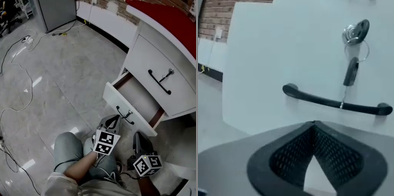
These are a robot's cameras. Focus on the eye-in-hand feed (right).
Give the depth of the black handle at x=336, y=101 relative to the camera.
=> Approximately 0.224m.
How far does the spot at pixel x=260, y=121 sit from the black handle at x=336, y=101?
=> Approximately 0.192m.
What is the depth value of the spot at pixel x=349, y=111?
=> Approximately 0.231m.
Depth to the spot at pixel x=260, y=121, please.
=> Approximately 0.298m.
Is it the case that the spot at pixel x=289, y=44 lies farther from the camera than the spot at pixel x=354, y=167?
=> Yes.
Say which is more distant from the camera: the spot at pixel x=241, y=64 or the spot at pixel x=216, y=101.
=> The spot at pixel x=216, y=101.
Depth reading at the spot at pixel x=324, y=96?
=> Approximately 0.233m.
